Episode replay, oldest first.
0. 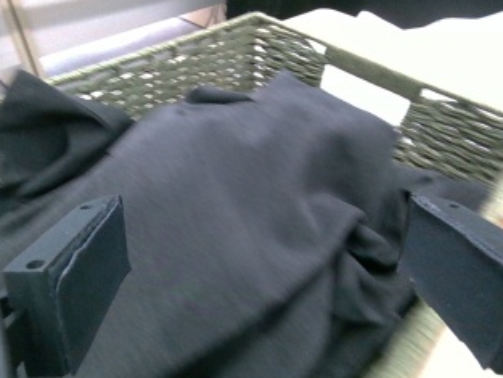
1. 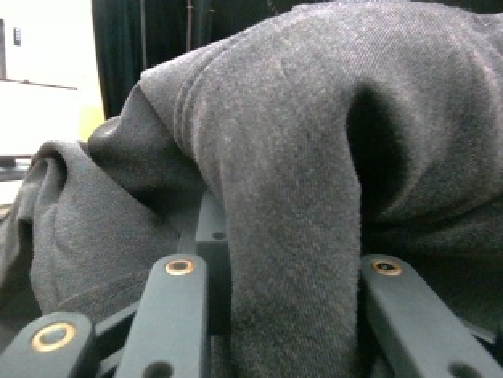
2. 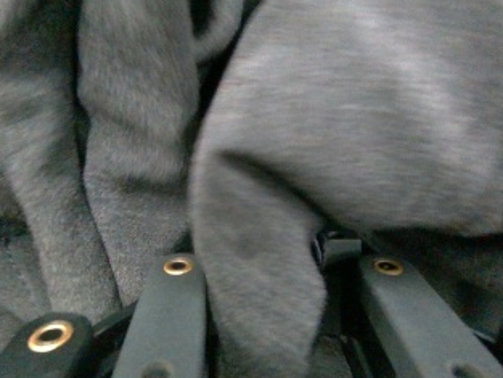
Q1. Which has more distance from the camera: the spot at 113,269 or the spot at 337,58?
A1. spot at 113,269

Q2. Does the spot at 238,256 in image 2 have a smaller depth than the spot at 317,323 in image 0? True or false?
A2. True.

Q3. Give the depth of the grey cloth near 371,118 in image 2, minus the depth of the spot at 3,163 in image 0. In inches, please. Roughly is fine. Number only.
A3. -6

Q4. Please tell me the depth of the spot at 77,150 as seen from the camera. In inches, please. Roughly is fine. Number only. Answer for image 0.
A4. 9

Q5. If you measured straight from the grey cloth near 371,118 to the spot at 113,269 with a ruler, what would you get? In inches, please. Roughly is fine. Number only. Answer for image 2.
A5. 3

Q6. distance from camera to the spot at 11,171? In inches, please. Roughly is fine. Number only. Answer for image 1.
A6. 60

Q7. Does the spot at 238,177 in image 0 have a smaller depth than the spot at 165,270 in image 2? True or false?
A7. False.

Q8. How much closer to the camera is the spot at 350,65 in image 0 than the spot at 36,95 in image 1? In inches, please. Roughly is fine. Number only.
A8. 53

